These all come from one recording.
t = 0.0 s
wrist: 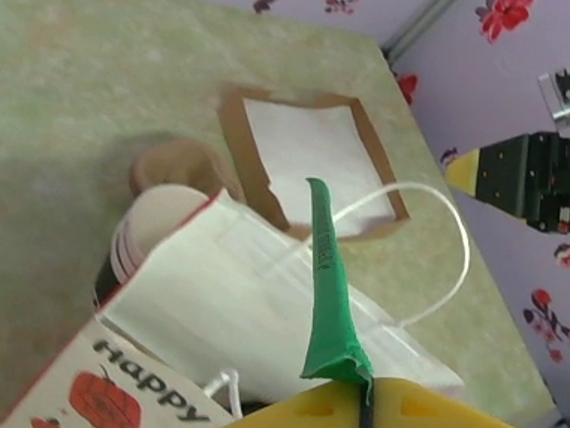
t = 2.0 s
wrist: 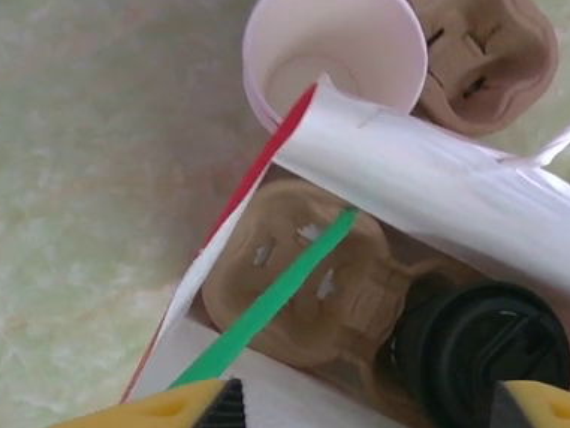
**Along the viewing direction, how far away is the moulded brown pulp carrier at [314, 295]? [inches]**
16.0 inches

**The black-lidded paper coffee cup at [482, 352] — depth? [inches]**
11.4 inches

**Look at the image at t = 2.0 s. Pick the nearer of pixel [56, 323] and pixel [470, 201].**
Pixel [470, 201]

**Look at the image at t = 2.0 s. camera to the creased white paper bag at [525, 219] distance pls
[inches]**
8.3 inches

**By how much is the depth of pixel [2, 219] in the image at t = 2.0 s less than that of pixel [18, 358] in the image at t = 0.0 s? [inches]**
4.2 inches

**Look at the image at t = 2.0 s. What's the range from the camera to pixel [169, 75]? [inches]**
16.3 inches

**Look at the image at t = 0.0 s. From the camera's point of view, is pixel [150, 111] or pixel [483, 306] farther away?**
Pixel [483, 306]

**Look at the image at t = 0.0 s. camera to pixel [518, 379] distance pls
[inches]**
32.2 inches

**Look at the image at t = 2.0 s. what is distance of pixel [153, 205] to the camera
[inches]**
16.2 inches

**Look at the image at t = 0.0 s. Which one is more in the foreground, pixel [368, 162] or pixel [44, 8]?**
Pixel [44, 8]

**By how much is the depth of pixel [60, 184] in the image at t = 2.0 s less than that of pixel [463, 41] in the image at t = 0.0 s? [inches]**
23.4 inches

